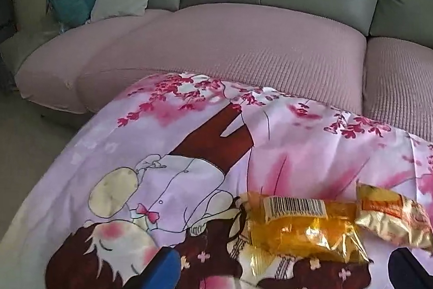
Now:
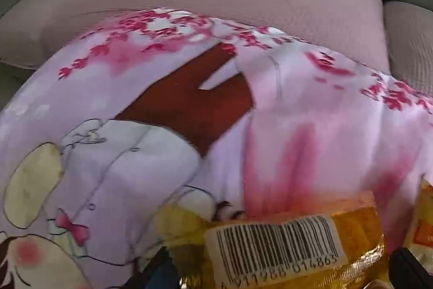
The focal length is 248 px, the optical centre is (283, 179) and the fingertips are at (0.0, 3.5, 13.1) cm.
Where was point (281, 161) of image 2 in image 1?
[269, 175]
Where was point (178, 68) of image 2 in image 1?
[205, 122]
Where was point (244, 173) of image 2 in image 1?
[248, 182]
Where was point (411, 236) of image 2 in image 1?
[360, 208]
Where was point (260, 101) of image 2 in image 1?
[257, 142]
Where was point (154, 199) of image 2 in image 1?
[199, 197]
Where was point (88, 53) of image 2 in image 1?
[138, 109]
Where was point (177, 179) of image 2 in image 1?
[211, 186]
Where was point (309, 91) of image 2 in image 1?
[289, 133]
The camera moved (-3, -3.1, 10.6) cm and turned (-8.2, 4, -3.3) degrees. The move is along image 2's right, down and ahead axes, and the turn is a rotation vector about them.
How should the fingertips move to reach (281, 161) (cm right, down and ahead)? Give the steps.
Match in image 1: (269, 175)
Lens distortion: small
Corrected for the turn = (269, 175) rotated by (8.2, -4, 3.3) degrees = (253, 138)
Disparity in x = 253 - 281 = -28 px
Pixels from centre = 253 - 283 = -30 px
Depth = (focal length * move right - pixels from centre * move ahead) / disparity = (248 * (-3) - (-30) * 10.6) / (-28) = (-744 - (-318)) / (-28) = -426 / (-28) = 15.2 cm
Right of the camera = (x - centre x) * depth / focal length = (281 - 283) * 15.2 / 248 = -0.1 cm
Down from the camera = (y - centre y) * depth / focal length = (161 - 179) * 15.2 / 248 = -1.1 cm
From the fingertips = (right, down, depth) - fingertips = (-0.1, -1.1, 15.2) - (0.0, 3.5, 13.1) = (-0.1, -4.6, 2.1) cm
If I closed now, would that point be between the fingertips? no
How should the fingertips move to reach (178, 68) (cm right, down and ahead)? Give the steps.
Match in image 1: (205, 122)
Lens distortion: too large to triangulate
Depth by eye ≈ 16.9 cm
Right of the camera ≈ -8.3 cm
Down from the camera ≈ -8.8 cm
From the fingertips = (right, down, depth) - fingertips = (-8.3, -8.8, 16.9) - (0.0, 3.5, 13.1) = (-8.3, -12.3, 3.8) cm
If I closed now, would that point be between the fingertips? no
